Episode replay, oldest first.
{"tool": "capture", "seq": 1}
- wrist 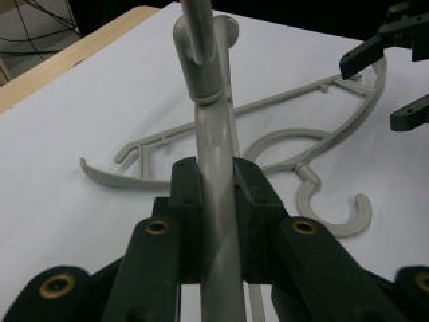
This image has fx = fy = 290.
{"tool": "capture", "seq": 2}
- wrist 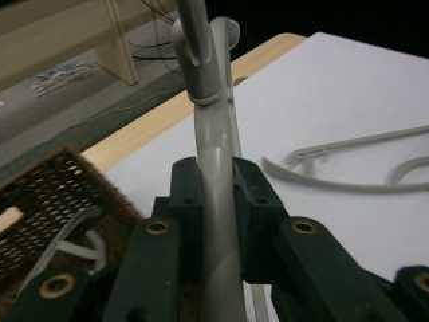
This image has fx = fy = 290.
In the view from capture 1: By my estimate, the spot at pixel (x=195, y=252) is 0.081 m from the camera.
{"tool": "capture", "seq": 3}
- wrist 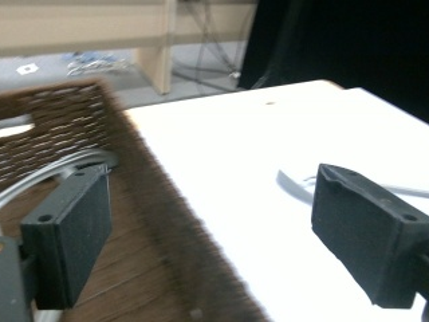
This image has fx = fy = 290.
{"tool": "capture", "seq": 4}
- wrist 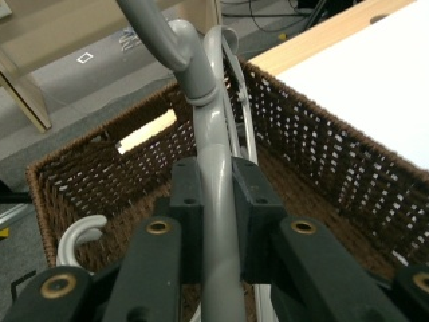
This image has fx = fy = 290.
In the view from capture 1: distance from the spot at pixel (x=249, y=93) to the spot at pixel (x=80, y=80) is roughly 0.249 m
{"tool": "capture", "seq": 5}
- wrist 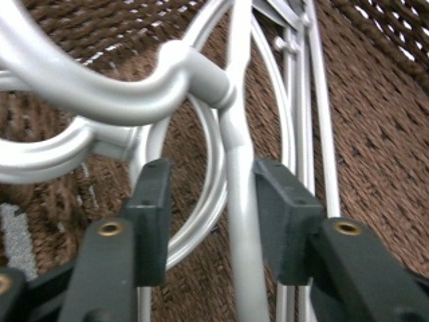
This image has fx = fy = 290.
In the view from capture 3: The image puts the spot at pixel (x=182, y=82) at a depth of 1.997 m.
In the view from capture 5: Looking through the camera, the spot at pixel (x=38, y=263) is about 0.133 m away.
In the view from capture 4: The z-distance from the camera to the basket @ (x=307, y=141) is 0.305 m.
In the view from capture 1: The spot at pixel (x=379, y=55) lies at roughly 0.278 m from the camera.
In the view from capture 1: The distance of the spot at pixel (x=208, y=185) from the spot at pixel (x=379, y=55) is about 0.257 m.
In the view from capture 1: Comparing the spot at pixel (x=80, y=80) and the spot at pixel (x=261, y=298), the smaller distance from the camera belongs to the spot at pixel (x=261, y=298).
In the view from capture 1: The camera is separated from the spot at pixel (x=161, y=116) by 0.368 m.
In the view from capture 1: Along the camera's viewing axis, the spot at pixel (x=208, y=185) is 0.099 m out.
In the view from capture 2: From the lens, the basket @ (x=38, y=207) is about 0.332 m away.
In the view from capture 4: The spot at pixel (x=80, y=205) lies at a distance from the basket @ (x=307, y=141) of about 0.264 m.
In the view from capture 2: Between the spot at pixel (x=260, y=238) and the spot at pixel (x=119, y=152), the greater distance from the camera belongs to the spot at pixel (x=119, y=152).
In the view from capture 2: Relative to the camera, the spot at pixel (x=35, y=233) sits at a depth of 0.344 m.
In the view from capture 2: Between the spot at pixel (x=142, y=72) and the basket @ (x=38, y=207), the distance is 1.727 m.
